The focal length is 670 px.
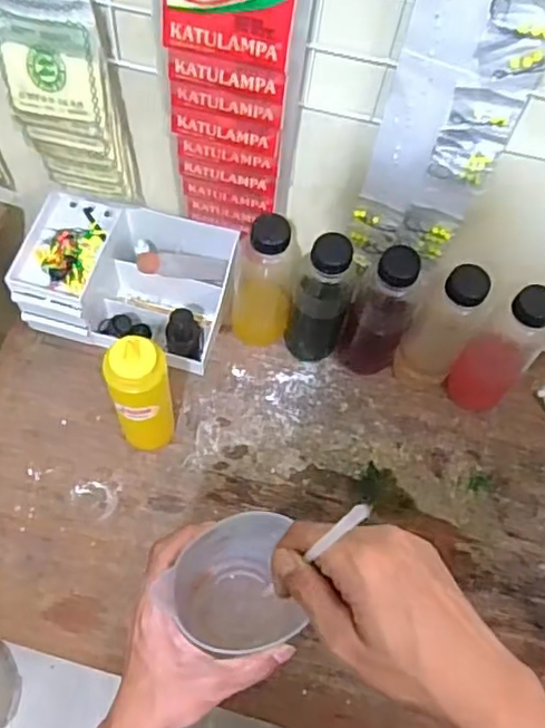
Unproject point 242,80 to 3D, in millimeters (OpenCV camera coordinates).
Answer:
(-25, -226, 559)

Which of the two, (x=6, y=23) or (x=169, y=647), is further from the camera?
(x=6, y=23)

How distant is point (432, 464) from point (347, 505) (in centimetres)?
11.6

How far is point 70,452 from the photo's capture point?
751 millimetres

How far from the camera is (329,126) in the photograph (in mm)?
636

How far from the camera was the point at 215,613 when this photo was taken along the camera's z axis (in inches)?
21.26

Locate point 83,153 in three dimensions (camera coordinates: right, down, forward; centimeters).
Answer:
(-18.9, -20.7, 67.6)

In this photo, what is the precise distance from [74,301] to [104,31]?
0.28 meters

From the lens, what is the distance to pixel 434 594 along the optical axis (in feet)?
1.13

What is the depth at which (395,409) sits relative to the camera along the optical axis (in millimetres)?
810

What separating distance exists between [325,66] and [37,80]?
250 mm

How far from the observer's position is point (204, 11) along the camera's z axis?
1.692ft

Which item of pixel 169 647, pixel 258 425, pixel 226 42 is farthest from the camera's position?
pixel 258 425

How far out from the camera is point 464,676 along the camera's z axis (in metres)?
0.33

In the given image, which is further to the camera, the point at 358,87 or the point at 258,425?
the point at 258,425

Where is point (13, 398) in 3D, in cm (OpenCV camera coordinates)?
(-30.4, 4.2, 77.1)

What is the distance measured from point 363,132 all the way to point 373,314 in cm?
18.5

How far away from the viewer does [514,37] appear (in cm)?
49.2

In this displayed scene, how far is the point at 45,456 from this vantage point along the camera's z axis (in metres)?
0.74

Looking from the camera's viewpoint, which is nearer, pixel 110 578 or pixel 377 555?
pixel 377 555

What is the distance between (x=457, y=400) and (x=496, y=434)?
6.0 centimetres

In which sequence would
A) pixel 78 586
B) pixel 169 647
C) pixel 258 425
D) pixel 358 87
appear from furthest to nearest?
pixel 258 425 → pixel 78 586 → pixel 358 87 → pixel 169 647

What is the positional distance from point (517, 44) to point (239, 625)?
48.0cm
